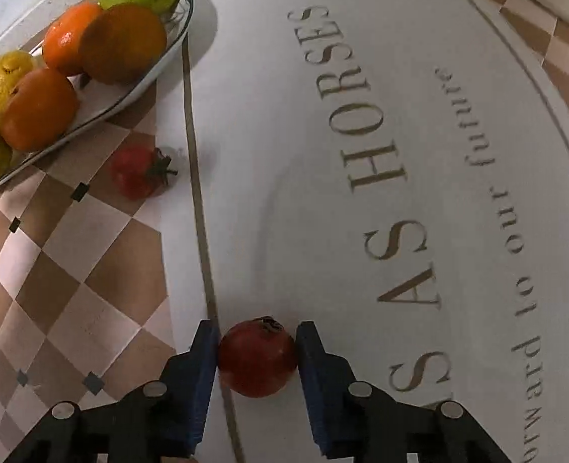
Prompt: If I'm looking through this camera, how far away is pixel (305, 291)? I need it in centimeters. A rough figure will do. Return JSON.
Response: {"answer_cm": 14}

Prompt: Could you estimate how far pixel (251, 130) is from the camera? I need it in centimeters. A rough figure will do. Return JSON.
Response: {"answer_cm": 16}

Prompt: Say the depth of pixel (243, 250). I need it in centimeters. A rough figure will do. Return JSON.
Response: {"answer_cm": 14}

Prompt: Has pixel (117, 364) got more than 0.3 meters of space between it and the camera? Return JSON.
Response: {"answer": false}

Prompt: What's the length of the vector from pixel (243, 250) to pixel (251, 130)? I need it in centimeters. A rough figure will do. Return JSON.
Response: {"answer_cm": 6}

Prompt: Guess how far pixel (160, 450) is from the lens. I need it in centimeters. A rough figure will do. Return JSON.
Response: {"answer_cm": 6}

